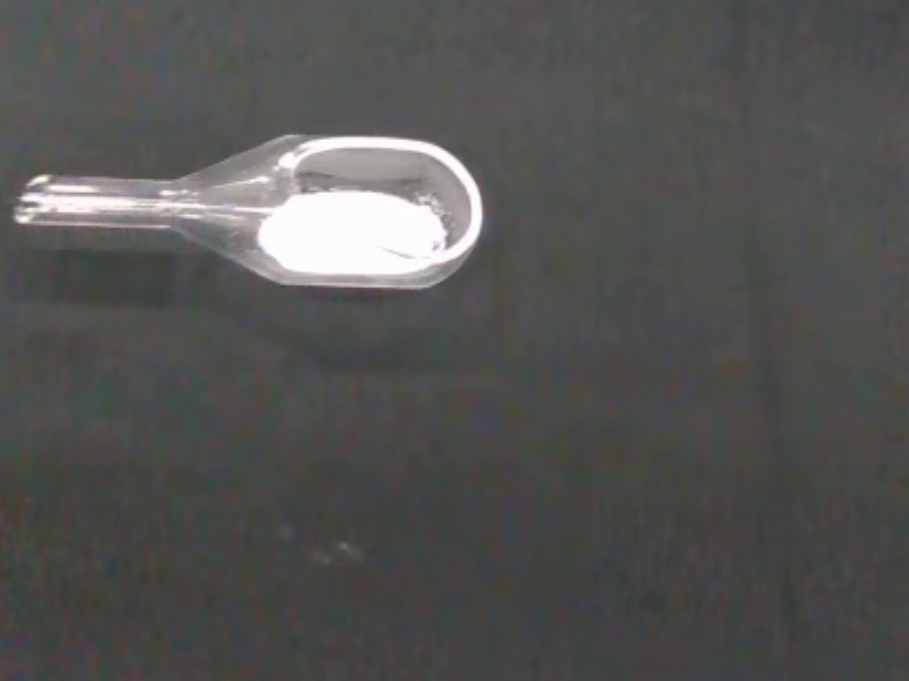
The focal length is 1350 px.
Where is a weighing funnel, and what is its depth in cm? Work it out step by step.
Location: (341, 226)
Edge pixels: (18, 200), (480, 216)
Size in pixels = √((480 - 18)² + (216 - 200)²) = 462 px
Physical size ≈ 10.7 cm
Depth = focal length · physical size / size in pixels = 1350 · 10.7 / 462 = 31.3 cm
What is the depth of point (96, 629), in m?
0.279
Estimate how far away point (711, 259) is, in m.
0.340
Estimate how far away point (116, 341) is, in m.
0.311
